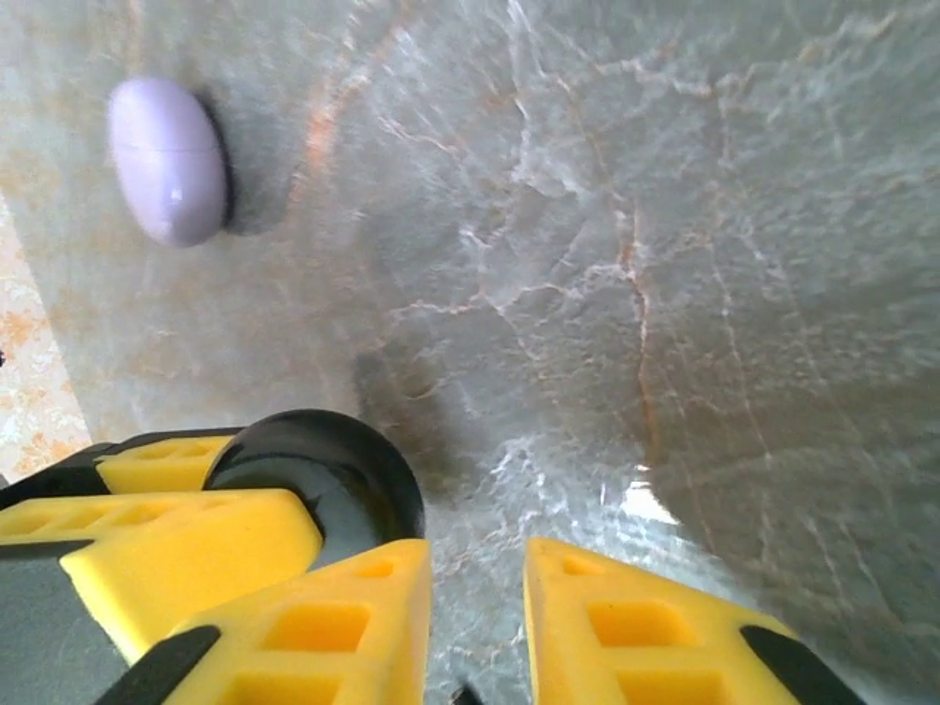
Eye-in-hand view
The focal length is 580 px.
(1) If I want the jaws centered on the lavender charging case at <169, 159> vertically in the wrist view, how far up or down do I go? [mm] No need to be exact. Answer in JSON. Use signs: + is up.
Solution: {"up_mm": 51}
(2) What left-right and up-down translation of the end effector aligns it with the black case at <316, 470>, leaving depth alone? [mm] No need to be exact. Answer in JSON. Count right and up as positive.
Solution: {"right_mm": -32, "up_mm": 0}
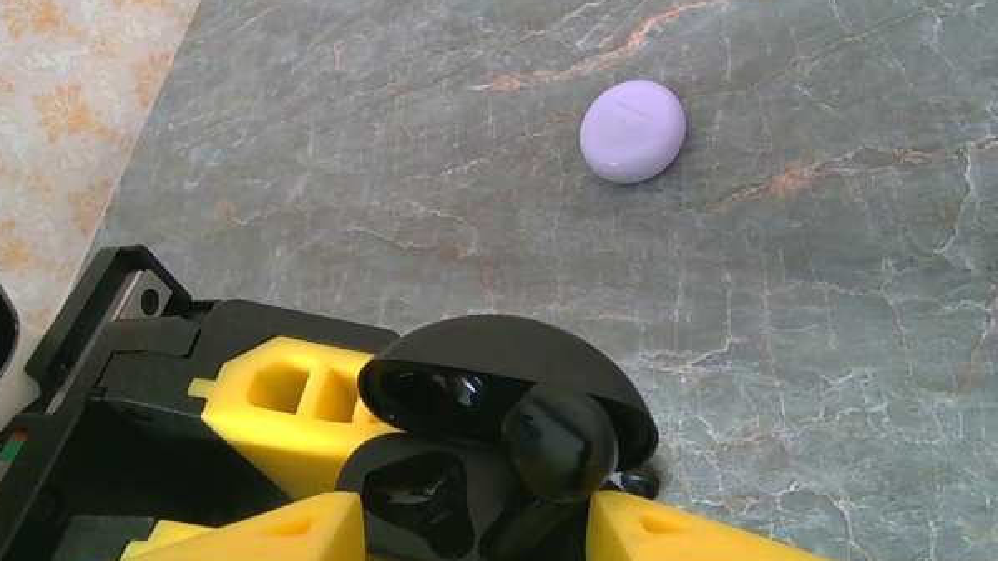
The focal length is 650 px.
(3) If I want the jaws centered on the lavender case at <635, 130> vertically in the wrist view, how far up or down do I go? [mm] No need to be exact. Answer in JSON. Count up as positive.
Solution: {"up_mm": 4}
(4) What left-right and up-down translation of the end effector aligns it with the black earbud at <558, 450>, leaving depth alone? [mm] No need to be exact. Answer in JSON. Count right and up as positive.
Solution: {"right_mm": 11, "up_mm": 15}
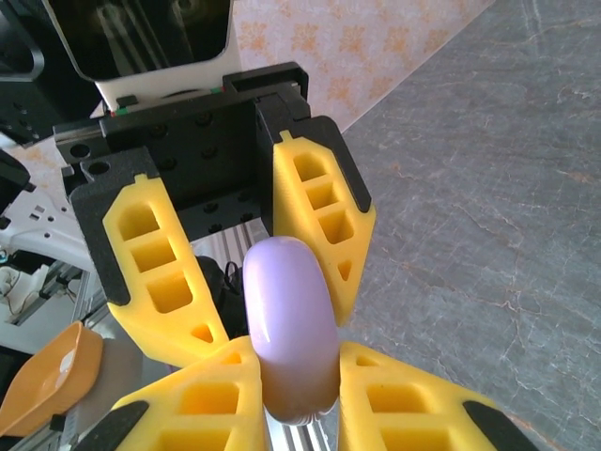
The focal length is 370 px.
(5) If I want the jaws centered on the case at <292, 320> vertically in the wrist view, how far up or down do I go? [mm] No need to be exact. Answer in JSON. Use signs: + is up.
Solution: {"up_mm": 18}
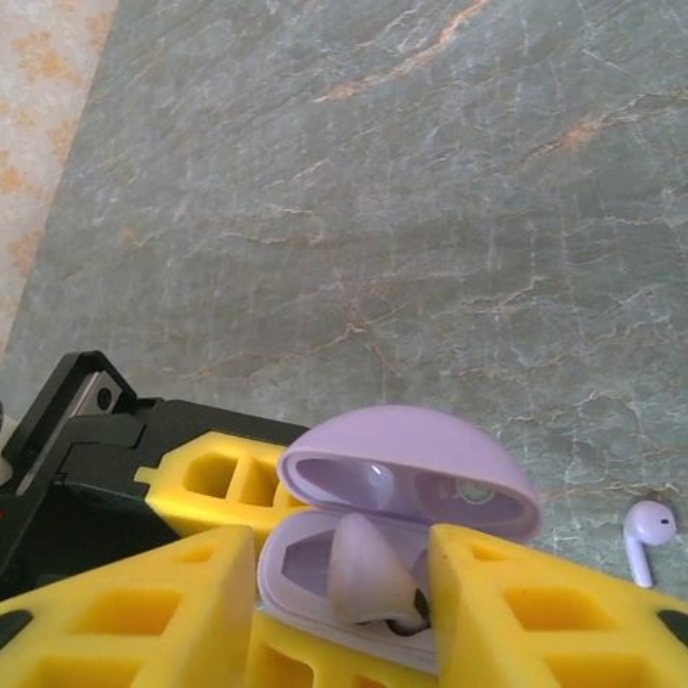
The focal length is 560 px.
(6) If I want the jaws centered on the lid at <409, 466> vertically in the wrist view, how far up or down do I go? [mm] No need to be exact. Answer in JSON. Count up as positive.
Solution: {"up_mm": 12}
